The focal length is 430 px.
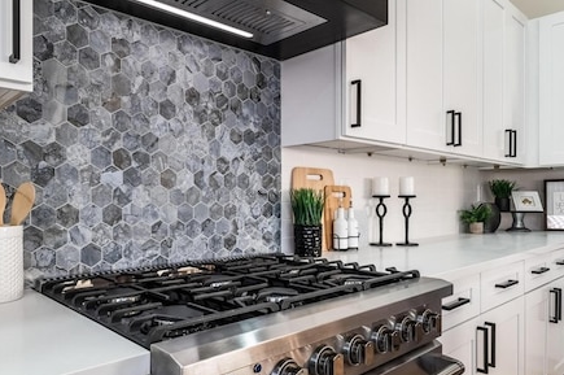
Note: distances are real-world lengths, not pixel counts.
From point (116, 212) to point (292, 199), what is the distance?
31.1 inches

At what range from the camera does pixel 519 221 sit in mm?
3351

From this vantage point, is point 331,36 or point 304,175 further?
point 304,175

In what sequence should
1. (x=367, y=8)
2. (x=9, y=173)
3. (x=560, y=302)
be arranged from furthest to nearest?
1. (x=560, y=302)
2. (x=367, y=8)
3. (x=9, y=173)

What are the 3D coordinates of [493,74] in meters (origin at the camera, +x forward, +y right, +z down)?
(2.71, 1.24, -0.66)

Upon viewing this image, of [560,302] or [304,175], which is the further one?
[560,302]

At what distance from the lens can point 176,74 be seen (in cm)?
152

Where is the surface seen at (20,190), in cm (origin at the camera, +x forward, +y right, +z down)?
(107, -69, 1)

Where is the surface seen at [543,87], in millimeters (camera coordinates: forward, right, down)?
(3149, 1767, -674)

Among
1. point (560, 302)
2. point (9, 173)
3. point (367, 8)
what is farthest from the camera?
point (560, 302)

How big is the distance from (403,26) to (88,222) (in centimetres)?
151

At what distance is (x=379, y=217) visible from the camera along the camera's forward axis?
7.61 ft

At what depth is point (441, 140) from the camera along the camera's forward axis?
2195 millimetres

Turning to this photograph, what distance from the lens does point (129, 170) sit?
1.37 metres

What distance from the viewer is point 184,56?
1.54 m

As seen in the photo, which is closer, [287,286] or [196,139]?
[287,286]

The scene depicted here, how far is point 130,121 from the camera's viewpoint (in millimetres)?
1386

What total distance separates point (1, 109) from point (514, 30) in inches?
118

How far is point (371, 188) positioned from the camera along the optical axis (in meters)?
2.31

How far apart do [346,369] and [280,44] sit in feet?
3.91

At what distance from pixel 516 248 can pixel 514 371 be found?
58 cm

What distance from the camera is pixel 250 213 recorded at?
173cm

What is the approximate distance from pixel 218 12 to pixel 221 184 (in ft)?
1.99
